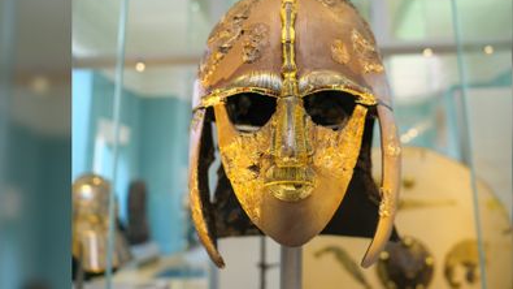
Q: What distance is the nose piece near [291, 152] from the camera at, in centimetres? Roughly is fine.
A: Approx. 70 centimetres
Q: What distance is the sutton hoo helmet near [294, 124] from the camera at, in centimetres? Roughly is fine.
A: Approx. 71 centimetres
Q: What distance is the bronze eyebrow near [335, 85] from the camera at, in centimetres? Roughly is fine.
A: Approx. 73 centimetres
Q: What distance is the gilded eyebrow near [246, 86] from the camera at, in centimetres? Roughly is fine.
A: Approx. 73 centimetres
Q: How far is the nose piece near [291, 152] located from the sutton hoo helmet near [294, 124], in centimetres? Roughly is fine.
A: Approx. 3 centimetres
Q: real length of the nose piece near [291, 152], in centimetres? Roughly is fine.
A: Approx. 11 centimetres
